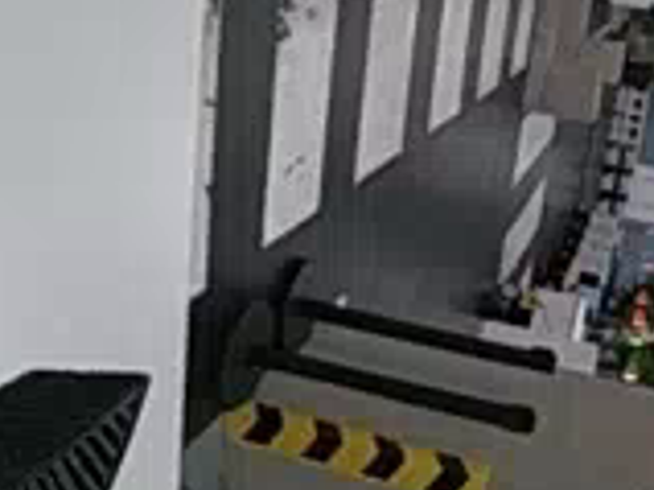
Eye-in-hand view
What is the depth value of the point at (294, 347) (feet)?
Answer: 10.2
10 ft: is the point at (499, 269) farther than that from the camera? (Y/N)
Answer: Y
Is the point at (80, 228) more than 4.8 ft from where the picture was taken? (Y/N)
Answer: N
